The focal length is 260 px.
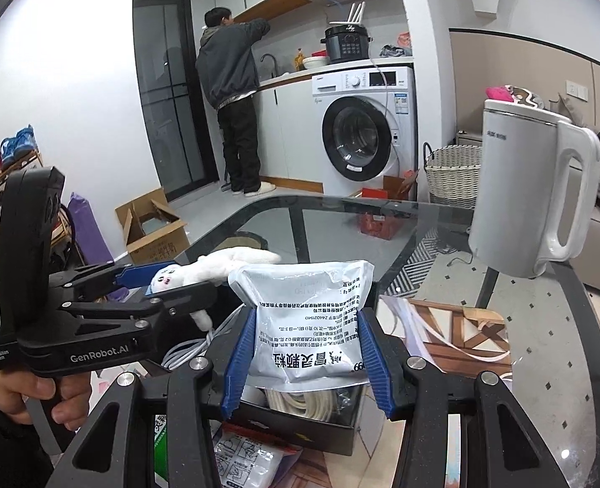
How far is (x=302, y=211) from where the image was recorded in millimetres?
613

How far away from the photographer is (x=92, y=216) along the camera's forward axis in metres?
0.881

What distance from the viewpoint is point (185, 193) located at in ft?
7.174

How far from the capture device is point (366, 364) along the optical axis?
9.2cm

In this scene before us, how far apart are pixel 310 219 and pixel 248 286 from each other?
49.2cm

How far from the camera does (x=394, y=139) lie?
119.0 cm

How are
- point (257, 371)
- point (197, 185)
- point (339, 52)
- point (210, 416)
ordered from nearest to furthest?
point (210, 416) < point (257, 371) < point (339, 52) < point (197, 185)

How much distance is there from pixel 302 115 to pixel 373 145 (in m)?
0.572

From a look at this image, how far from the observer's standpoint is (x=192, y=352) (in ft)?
0.601

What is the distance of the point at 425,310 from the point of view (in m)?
0.247

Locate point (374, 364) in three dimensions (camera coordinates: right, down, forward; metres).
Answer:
(0.027, 0.043, 0.082)

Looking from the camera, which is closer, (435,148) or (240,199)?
(435,148)

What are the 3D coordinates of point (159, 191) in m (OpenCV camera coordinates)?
(-0.827, -0.313, 1.333)

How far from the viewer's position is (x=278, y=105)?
5.510 feet

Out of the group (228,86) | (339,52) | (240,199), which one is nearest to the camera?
(339,52)

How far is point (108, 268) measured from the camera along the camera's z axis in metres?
0.174

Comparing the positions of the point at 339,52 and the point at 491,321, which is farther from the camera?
the point at 339,52

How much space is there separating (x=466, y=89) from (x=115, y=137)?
84.18 inches

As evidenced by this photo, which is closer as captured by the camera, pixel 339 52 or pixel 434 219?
pixel 434 219

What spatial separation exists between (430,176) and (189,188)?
2.024m

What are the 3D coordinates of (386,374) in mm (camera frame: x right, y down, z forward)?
(27, 41, 70)

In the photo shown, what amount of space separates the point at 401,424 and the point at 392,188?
1299mm

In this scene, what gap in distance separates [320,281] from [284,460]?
0.142 meters
